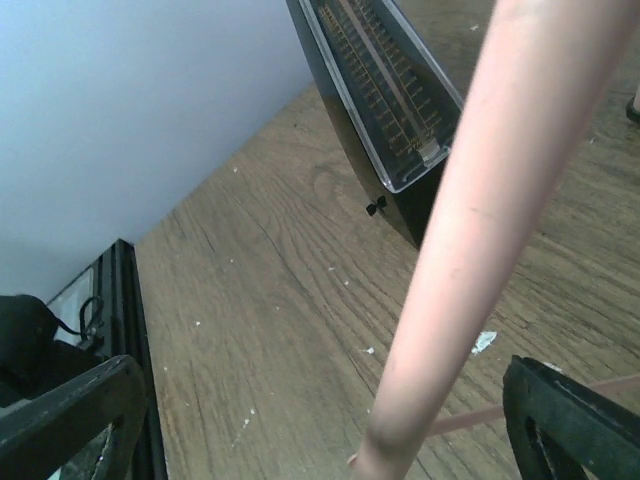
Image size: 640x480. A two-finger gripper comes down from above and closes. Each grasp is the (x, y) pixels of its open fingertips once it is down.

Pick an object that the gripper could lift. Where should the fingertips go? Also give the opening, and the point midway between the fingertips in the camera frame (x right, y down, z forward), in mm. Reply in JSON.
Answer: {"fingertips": [[470, 388], [484, 453]], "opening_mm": 35, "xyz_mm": [91, 102, 220]}

